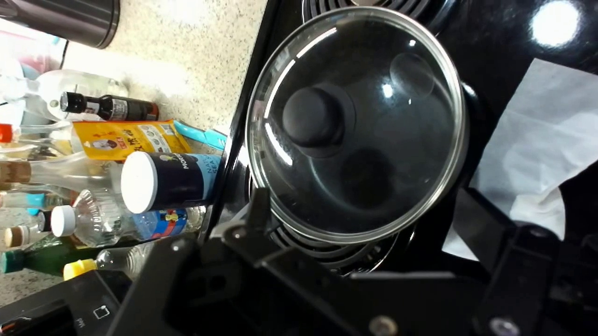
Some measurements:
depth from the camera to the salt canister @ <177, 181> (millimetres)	478
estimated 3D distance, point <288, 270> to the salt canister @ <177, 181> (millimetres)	423
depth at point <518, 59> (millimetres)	293
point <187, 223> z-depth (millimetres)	578
